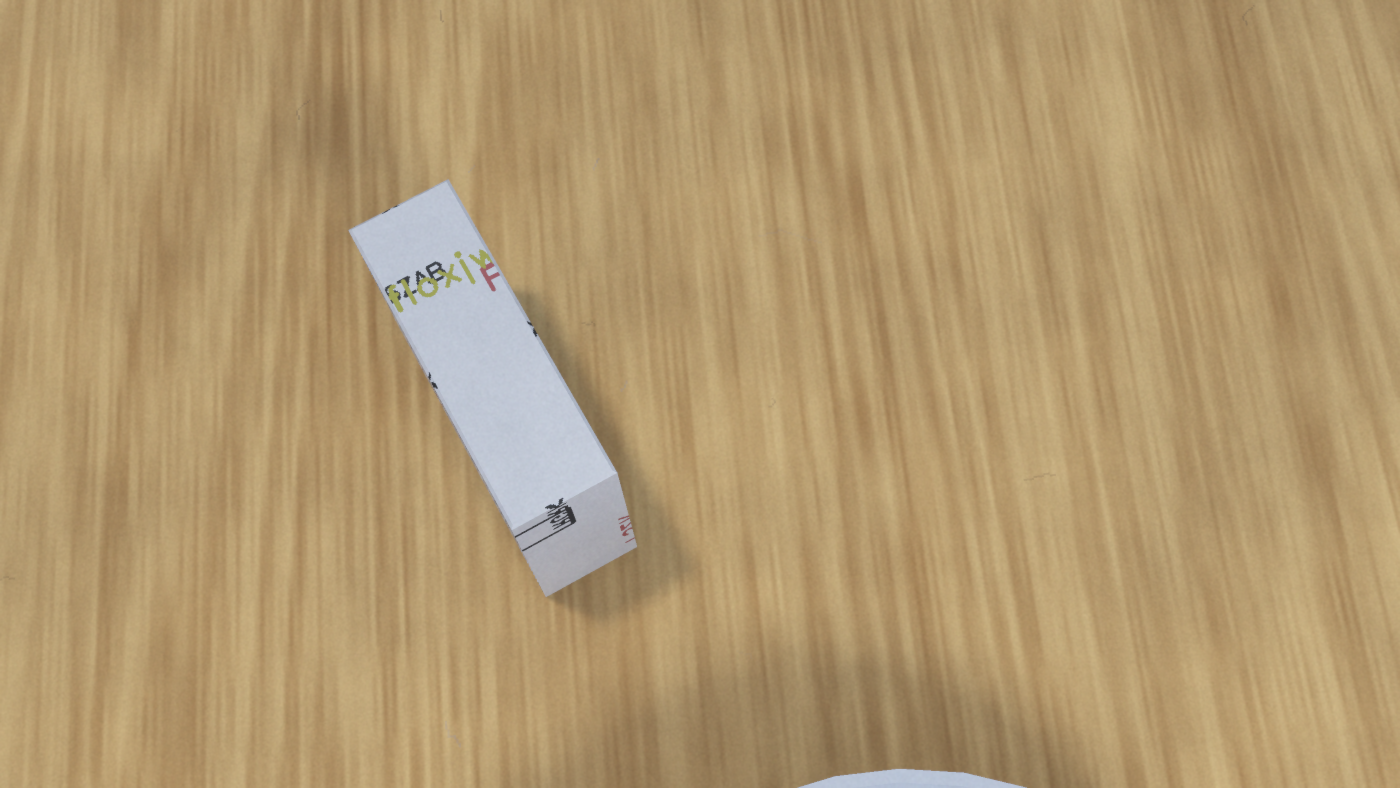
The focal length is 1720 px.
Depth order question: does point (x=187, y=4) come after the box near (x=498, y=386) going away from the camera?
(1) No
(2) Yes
2
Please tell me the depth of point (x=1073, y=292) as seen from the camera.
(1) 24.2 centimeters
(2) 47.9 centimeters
2
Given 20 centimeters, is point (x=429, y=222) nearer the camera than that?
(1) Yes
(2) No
2
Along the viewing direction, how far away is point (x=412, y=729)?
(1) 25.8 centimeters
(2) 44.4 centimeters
2
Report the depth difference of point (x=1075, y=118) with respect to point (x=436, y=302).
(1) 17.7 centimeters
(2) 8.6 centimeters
2
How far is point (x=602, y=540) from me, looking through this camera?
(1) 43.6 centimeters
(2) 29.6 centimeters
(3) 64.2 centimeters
1
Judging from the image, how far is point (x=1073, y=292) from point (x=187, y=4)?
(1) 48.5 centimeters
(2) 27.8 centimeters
2
